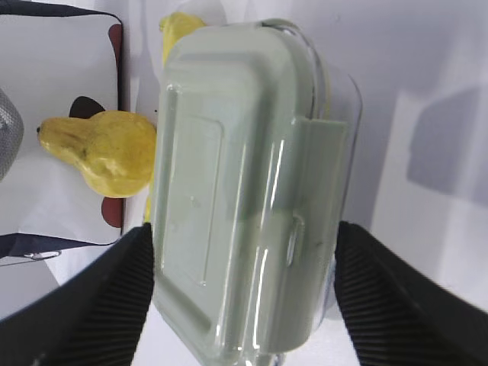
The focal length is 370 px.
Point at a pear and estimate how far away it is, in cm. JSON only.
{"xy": [110, 146], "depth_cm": 28.3}
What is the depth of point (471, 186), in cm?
13.2
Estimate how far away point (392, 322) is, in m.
0.078
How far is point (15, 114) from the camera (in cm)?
27.1
